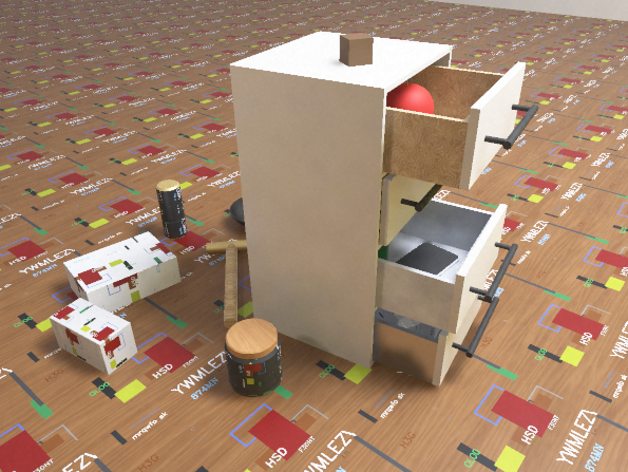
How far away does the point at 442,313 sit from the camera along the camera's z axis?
2.612 feet

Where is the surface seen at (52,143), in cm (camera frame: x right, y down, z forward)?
(-86.9, -30.8, 180.2)

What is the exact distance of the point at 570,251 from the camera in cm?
120.6

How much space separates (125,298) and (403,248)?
54.8 cm

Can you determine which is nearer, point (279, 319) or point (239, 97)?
point (239, 97)

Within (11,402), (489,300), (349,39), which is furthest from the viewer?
(11,402)

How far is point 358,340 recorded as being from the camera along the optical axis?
2.944ft

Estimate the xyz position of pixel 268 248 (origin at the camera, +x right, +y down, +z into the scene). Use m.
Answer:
(-0.076, 0.021, 0.906)

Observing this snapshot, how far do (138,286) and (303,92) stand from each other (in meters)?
0.561

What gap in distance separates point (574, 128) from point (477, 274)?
1.273m

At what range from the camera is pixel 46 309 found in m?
1.063

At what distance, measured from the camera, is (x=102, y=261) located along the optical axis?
1.090 m

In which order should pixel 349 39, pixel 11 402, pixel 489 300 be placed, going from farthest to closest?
pixel 11 402
pixel 489 300
pixel 349 39

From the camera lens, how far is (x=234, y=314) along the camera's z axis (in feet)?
3.312

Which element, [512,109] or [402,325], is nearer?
[512,109]

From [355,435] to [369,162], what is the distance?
0.403 metres

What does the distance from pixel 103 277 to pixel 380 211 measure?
58.1cm

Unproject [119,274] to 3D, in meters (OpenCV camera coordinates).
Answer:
(-0.377, 0.074, 1.052)

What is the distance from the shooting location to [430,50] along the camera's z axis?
0.828 m

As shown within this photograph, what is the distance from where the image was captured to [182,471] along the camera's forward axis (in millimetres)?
758

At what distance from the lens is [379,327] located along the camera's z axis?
87.7cm

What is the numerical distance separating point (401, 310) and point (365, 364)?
0.138 m

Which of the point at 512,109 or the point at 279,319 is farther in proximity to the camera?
the point at 279,319
